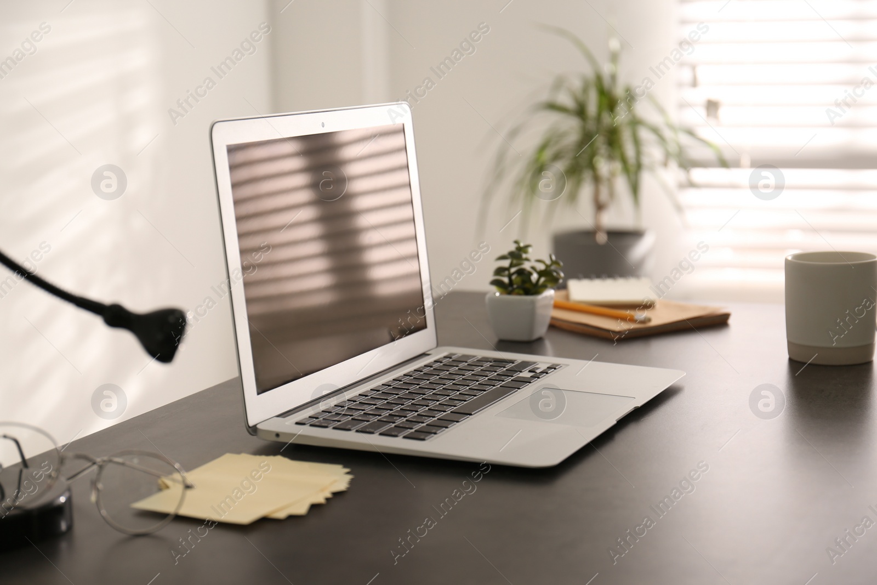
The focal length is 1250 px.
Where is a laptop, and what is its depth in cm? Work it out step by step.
Location: (379, 306)
Endpoints: (210, 134), (554, 464)
Apparent size = √((554 − 210)² + (464 − 134)²) = 477 px
Real size ≈ 35.5 cm
Distance = focal length × real size ÷ apparent size = 1250 × 35.5 ÷ 477 = 93.0 cm
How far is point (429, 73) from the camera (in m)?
2.25
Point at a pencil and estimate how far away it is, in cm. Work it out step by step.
Location: (603, 311)
Endpoints: (554, 302), (651, 320)
Apparent size = √((651 − 554)² + (320 − 302)²) = 99 px
Real size ≈ 9.3 cm
Distance = focal length × real size ÷ apparent size = 1250 × 9.3 ÷ 99 = 117.4 cm
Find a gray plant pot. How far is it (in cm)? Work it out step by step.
Location: (605, 254)
Endpoints: (554, 254), (653, 254)
Apparent size = 653 − 554 = 99 px
Real size ≈ 15.3 cm
Distance = focal length × real size ÷ apparent size = 1250 × 15.3 ÷ 99 = 193.2 cm
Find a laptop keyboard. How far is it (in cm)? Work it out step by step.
Location: (430, 396)
Endpoints: (296, 422), (559, 364)
Apparent size = √((559 − 296)² + (422 − 364)²) = 269 px
Real size ≈ 20.0 cm
Distance = focal length × real size ÷ apparent size = 1250 × 20.0 ÷ 269 = 92.9 cm
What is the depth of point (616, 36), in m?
2.12
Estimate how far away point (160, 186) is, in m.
1.85
